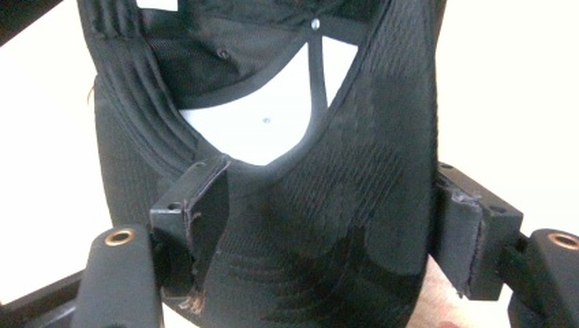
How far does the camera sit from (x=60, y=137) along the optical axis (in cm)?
28.9

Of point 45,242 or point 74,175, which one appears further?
point 74,175

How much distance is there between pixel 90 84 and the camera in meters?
0.339

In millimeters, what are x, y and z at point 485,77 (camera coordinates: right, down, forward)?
(131, -58, 196)

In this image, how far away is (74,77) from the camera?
36.0 cm

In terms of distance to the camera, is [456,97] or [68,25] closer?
[456,97]

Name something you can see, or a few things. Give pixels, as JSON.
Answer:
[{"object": "brim", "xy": [328, 246]}]

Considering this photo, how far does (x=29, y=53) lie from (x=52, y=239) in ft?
1.288

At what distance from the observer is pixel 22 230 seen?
227mm

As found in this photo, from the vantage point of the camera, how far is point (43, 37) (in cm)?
47.7

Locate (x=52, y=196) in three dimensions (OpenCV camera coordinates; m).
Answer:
(-0.193, 0.027, 0.241)

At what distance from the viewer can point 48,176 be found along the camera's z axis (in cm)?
25.7

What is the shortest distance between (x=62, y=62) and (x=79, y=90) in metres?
0.108

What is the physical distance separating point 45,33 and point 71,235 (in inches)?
17.82

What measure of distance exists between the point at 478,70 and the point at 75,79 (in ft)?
1.373

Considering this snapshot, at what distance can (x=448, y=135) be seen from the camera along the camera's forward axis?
179mm

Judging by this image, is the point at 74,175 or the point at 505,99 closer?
the point at 505,99

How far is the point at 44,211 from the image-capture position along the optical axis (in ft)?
0.763
